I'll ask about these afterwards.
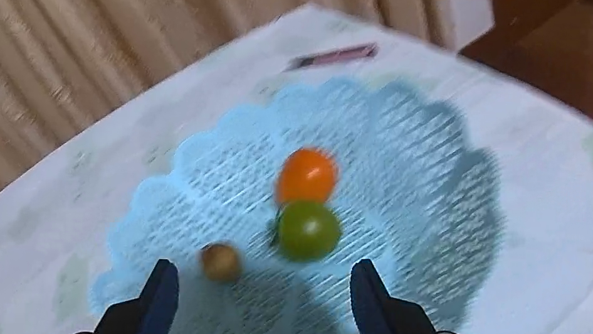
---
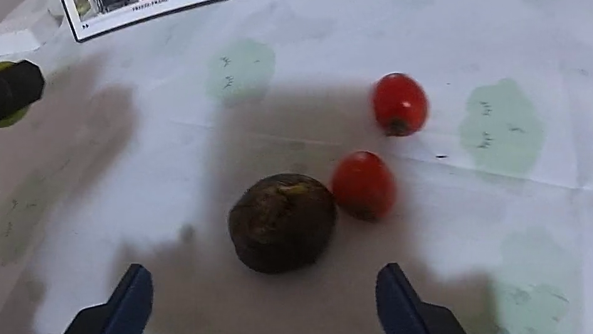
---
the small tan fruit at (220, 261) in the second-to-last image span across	1 in
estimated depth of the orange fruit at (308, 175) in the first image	9 in
